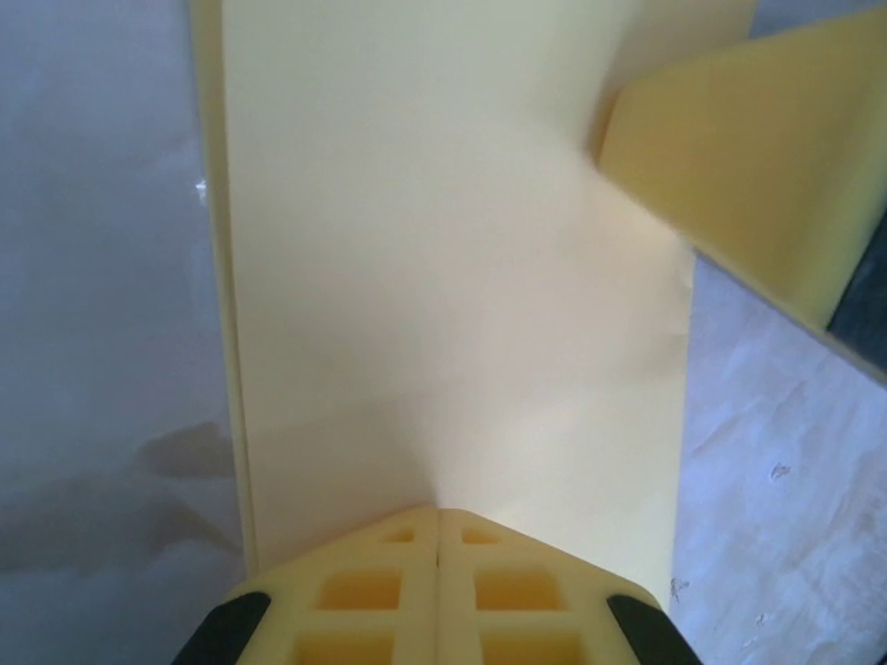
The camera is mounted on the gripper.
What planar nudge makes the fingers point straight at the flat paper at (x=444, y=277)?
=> 0.001m to the right and 0.044m up
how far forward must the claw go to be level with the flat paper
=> ~0.008m
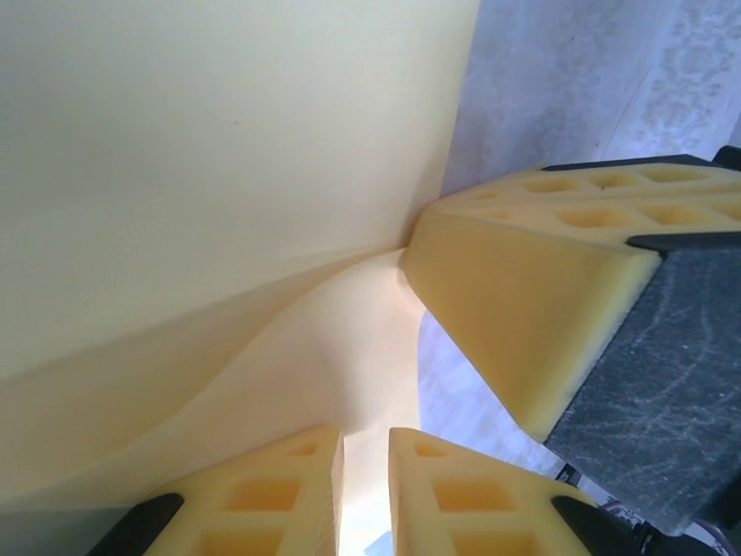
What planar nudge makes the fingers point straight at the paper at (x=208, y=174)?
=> 0.019m to the left and 0.060m up
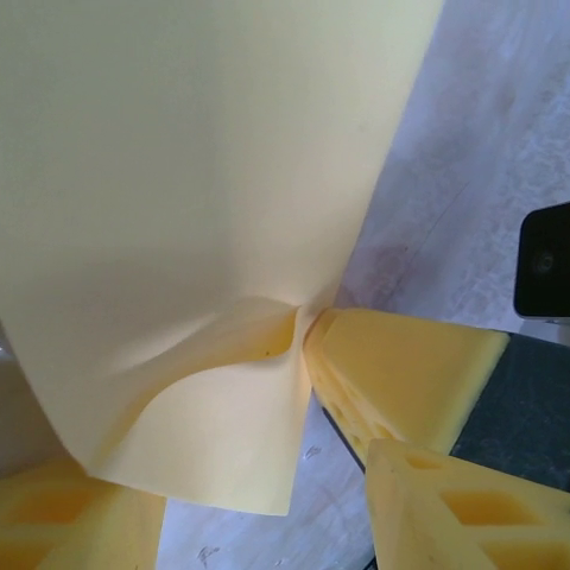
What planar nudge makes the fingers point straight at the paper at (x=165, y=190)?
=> 0.017m to the left and 0.053m up
